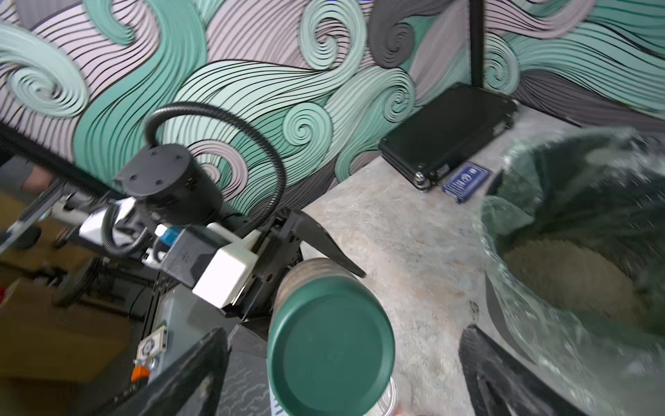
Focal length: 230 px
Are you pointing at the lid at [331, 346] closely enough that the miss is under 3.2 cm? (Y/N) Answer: N
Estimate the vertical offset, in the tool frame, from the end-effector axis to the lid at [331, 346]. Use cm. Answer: down: 4.7
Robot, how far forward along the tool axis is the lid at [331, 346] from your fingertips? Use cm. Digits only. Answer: 2.9
